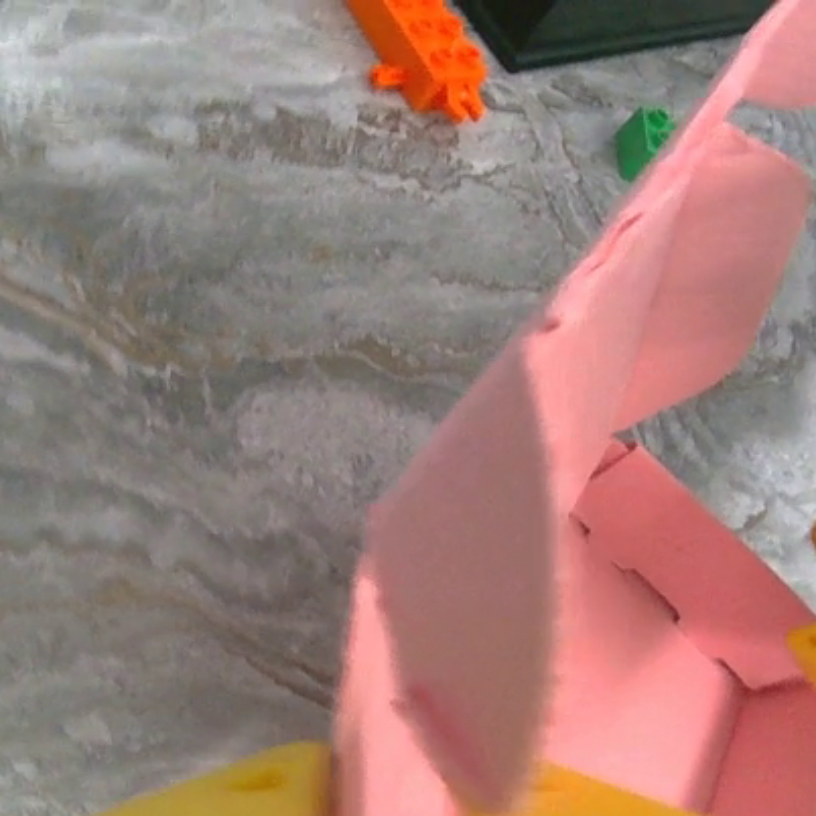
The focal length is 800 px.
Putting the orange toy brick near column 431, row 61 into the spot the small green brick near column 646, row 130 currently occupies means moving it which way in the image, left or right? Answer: right
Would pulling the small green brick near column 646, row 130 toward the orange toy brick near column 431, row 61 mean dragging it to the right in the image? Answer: no
